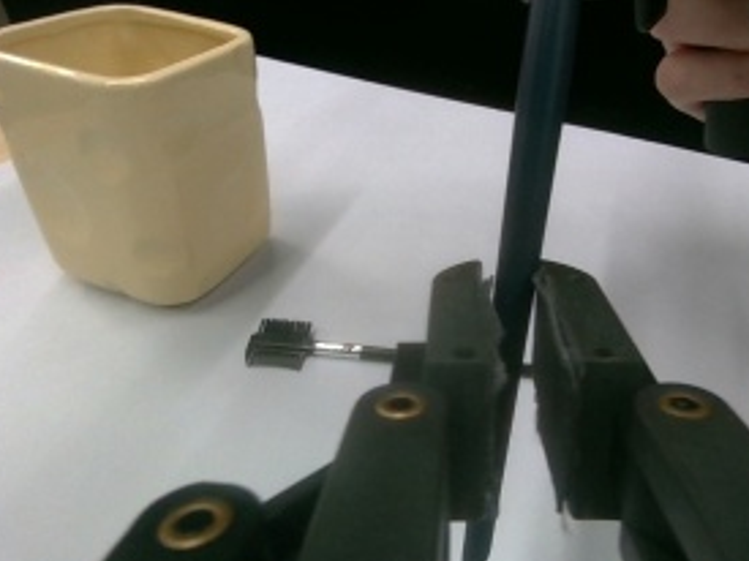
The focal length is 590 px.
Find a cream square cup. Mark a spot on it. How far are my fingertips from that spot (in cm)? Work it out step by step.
Where the fingertips would meet: at (503, 315), depth ~ 11.4 cm
Cream square cup: at (181, 216), depth ~ 24.5 cm
Forward = object depth - fingertip depth = 24.5 - 11.4 = 13.1 cm
Right of the fingertips ~ -12.3 cm
Down from the fingertips ~ -3.2 cm
Straight-line distance = sqrt(forward**2 + right**2 + down**2) = sqrt(13.1**2 + (-12.3)**2 + (-3.2)**2) = 18.3 cm
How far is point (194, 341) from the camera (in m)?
0.261
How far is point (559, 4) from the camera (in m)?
0.091
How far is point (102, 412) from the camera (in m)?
0.227
